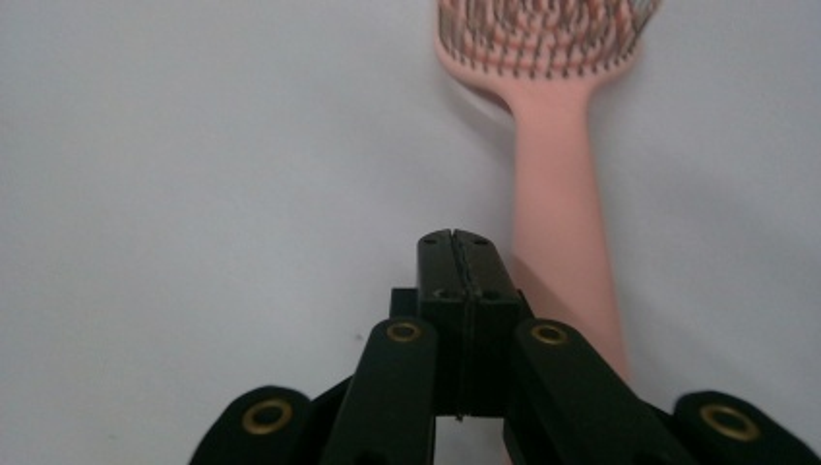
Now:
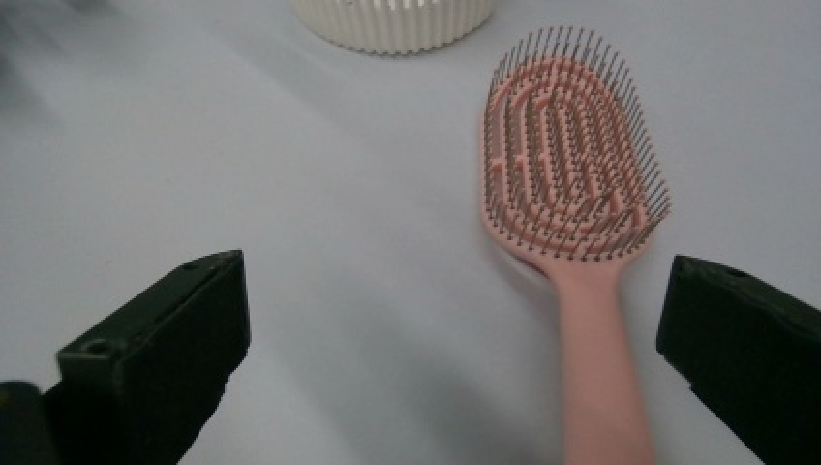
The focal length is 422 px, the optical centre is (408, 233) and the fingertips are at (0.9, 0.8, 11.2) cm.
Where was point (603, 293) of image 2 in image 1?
[569, 114]
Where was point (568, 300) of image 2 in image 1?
[526, 124]
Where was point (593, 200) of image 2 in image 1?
[569, 13]
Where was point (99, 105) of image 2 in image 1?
out of view
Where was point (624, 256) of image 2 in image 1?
[601, 73]
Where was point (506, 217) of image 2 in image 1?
[461, 41]
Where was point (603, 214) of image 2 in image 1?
[580, 26]
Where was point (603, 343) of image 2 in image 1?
[562, 168]
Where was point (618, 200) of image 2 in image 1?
[598, 3]
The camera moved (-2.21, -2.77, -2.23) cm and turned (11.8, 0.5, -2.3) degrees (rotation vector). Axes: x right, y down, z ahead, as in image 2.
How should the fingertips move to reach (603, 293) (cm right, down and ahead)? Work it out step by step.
In image 1: (569, 114)
Lens distortion: small
Without the rotation = (569, 114) rotated by (-11.8, -0.5, 2.3) degrees = (562, 210)
Parallax in y = 210 - 293 = -83 px
Pixels from centre = 210 - 233 = -23 px
Depth = (focal length * move down - pixels from centre * move ahead) / parallax = (422 * (-2.77) - (-23) * (-2.23)) / (-83) = (-1168.94 - 51.29) / (-83) = -1220.23 / (-83) = 14.7 cm
Right of the camera = (x - centre x) * depth / focal length = (603 - 408) * 14.7 / 422 = 6.8 cm
Down from the camera = (y - centre y) * depth / focal length = (293 - 233) * 14.7 / 422 = 2.1 cm
Offset = (right, down, depth) - fingertips = (6.8, 2.1, 14.7) - (0.9, 0.8, 11.2) = (5.9, 1.3, 3.5) cm
Between the fingers? no
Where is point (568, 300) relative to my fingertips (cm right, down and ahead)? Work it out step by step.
In image 1: (526, 124)
Lens distortion: small
Without the rotation = (526, 124) rotated by (-11.8, -0.5, 2.3) degrees = (521, 218)
Parallax in y = 218 - 300 = -82 px
Pixels from centre = 218 - 233 = -15 px
Depth = (focal length * move down - pixels from centre * move ahead) / parallax = (422 * (-2.77) - (-15) * (-2.23)) / (-82) = (-1168.94 - 33.45) / (-82) = -1202.39 / (-82) = 14.7 cm
Right of the camera = (x - centre x) * depth / focal length = (568 - 408) * 14.7 / 422 = 5.6 cm
Down from the camera = (y - centre y) * depth / focal length = (300 - 233) * 14.7 / 422 = 2.3 cm
Offset = (right, down, depth) - fingertips = (5.6, 2.3, 14.7) - (0.9, 0.8, 11.2) = (4.7, 1.5, 3.5) cm
Between the fingers? no
